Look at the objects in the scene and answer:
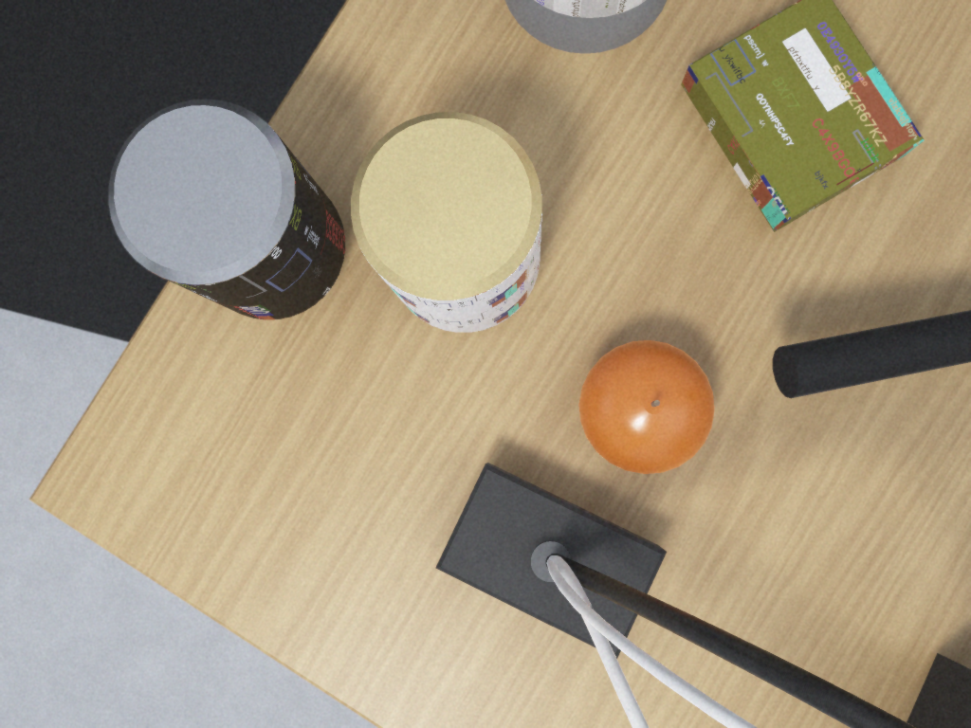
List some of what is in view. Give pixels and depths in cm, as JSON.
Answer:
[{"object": "box", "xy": [799, 110], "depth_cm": 44.3}]

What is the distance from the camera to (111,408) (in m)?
0.473

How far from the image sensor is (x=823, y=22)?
0.446 m

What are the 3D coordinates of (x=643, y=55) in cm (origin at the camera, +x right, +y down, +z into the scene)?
(7.9, -15.5, 47.6)

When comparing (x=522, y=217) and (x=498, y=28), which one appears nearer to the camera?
(x=522, y=217)

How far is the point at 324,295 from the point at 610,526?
0.177 metres

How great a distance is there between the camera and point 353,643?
17.99 inches

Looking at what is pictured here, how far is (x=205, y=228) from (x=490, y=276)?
0.111 metres

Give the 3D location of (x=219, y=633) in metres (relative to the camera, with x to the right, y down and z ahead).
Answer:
(-0.380, 0.386, 1.357)

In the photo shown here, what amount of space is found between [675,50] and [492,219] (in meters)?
0.180

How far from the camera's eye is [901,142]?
1.442 ft

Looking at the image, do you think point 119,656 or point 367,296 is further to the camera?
point 119,656

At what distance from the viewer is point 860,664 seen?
1.460ft

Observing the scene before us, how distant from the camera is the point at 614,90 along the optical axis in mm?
475

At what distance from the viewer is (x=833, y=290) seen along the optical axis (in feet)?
1.513

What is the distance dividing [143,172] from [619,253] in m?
0.223

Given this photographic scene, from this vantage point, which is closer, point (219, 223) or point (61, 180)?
point (219, 223)

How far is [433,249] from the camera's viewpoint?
36.0 cm
